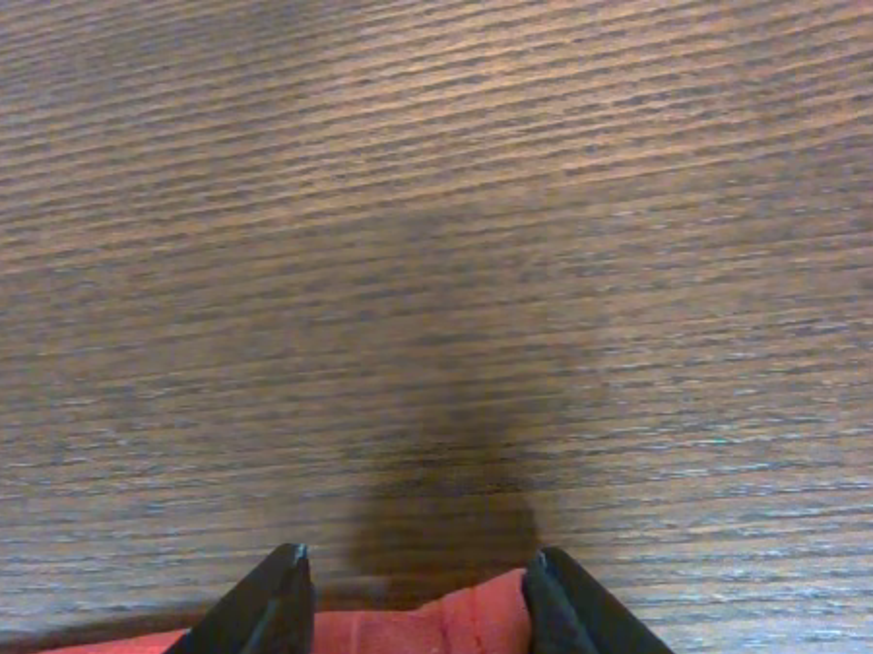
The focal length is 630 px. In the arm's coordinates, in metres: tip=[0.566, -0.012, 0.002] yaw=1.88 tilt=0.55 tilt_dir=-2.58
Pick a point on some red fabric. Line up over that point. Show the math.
Red fabric: pixel (443, 651)
Spot straight below the gripper: (424, 564)
Error right in the image ~ 0.005 m
Error up in the image ~ -0.012 m
Image right, in the arm's axes = (cos(yaw), sin(yaw)) = (cos(1.88), sin(1.88)) = (-0.304, 0.953)
Image up, in the arm's axes = (-sin(yaw), cos(yaw)) = (-0.953, -0.304)
Move = error right * image right + error up * image up = 0.005 * (-0.304, 0.953) + (-0.012) * (-0.953, -0.304) = (0.010, 0.008) m
Target = tip + move = (0.566, -0.012) + (0.010, 0.008) = (0.576, -0.004) m
Distance to move = sqrt(0.010**2 + 0.008**2) = 0.013 m
Lined up before the move (within 0.02 m)? 0.013 < 0.02, so yes
